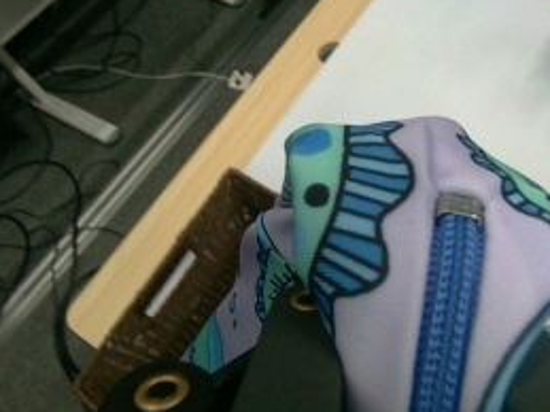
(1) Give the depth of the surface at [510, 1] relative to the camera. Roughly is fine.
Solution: About 69 cm
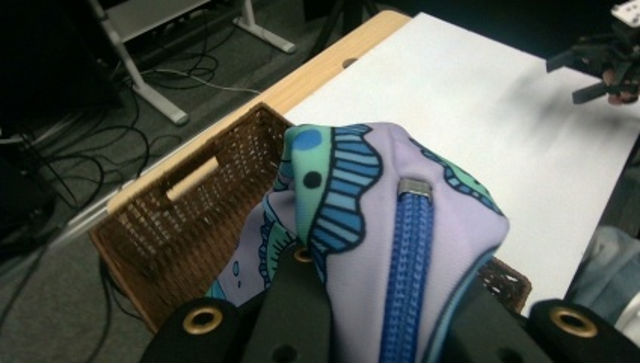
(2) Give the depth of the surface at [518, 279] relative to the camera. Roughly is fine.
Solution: About 31 cm
